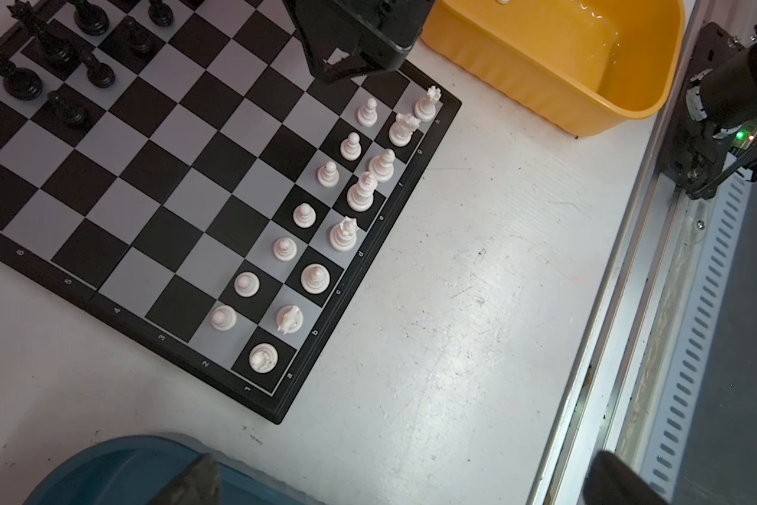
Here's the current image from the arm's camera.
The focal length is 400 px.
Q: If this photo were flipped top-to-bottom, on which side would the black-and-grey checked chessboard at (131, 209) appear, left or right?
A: Left.
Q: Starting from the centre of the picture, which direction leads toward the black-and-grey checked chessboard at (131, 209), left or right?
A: Left.
